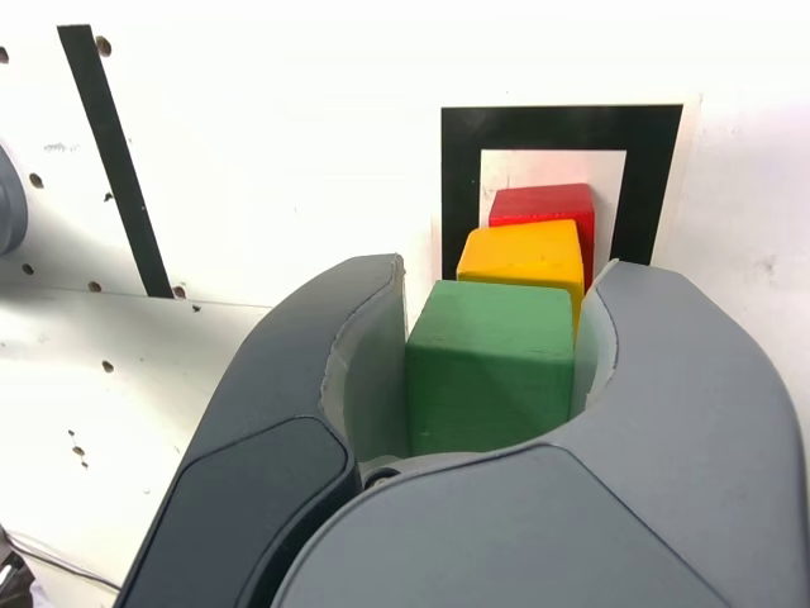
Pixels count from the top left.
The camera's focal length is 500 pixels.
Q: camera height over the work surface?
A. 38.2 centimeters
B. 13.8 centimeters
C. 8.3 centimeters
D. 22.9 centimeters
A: D. 22.9 centimeters
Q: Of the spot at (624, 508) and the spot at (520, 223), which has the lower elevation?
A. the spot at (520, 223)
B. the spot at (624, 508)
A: A. the spot at (520, 223)
